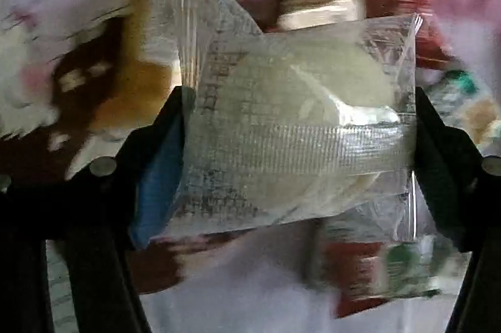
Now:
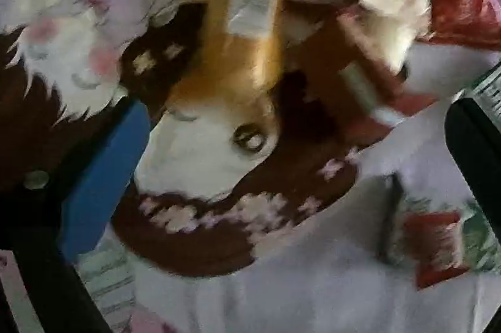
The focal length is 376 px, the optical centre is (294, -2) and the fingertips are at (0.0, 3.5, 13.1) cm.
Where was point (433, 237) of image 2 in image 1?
[352, 267]
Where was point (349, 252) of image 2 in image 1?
[275, 274]
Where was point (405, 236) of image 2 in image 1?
[326, 263]
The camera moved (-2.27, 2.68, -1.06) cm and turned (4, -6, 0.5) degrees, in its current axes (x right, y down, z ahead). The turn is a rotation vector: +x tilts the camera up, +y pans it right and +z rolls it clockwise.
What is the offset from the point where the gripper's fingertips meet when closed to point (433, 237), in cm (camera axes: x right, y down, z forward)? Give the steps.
Same point in image 1: (352, 267)
Lens distortion: too large to triangulate
Depth by eye: about 14.2 cm
Right of the camera: about 6.5 cm
Down from the camera: about 11.3 cm
From the fingertips = (right, down, depth) - fingertips = (6.5, 11.3, 14.2) - (0.0, 3.5, 13.1) = (6.5, 7.8, 1.1) cm
Would the fingertips close on that exact spot? no
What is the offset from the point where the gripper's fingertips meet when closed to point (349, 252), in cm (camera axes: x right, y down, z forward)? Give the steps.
Same point in image 1: (275, 274)
Lens distortion: too large to triangulate
Depth by eye: about 16.5 cm
Right of the camera: about 2.9 cm
Down from the camera: about 13.6 cm
From the fingertips = (right, down, depth) - fingertips = (2.9, 13.6, 16.5) - (0.0, 3.5, 13.1) = (2.9, 10.1, 3.4) cm
Would the fingertips close on that exact spot? no
